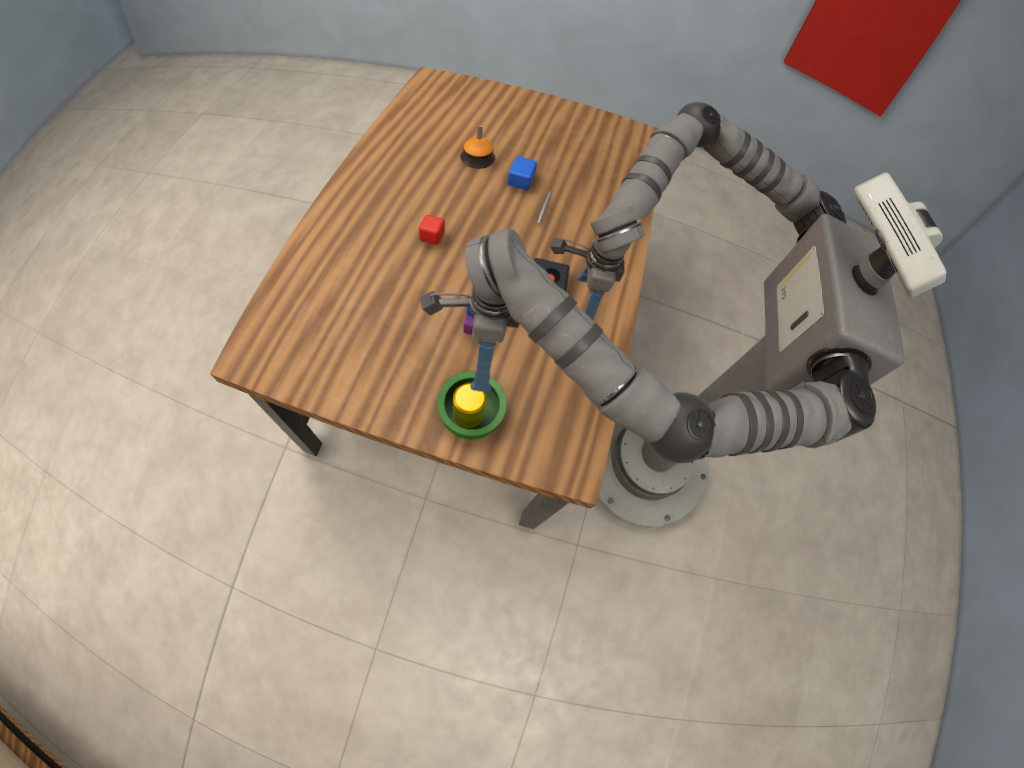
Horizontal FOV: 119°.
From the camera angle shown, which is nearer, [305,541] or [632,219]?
[632,219]

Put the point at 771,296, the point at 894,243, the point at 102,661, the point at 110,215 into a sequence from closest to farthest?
the point at 894,243, the point at 771,296, the point at 102,661, the point at 110,215

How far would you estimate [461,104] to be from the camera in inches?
62.59

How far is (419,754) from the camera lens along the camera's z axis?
4.614 feet

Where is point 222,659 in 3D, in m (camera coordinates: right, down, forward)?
(-1.092, 1.040, 1.438)

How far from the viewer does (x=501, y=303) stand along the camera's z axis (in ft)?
2.196

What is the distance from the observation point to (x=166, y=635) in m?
1.428

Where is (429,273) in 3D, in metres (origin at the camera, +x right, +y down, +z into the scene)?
(-0.218, -0.292, 1.271)

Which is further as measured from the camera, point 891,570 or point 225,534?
point 891,570

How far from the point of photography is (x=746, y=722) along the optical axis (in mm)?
1542

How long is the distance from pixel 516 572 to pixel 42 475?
2.264 m

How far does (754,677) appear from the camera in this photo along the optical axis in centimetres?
162.5

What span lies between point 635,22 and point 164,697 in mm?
3971

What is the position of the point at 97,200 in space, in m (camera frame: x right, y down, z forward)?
(-2.635, -1.167, 2.204)

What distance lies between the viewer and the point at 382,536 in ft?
5.651

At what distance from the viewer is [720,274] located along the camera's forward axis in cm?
242.0

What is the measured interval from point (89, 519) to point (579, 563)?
2.109 meters

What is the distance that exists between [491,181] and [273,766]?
2.212 m

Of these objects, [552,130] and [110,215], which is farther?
[110,215]

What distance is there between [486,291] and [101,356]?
2322 mm

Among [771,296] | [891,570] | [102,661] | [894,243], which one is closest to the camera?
[894,243]

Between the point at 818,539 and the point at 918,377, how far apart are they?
144.9 cm

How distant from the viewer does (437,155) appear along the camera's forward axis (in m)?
1.461
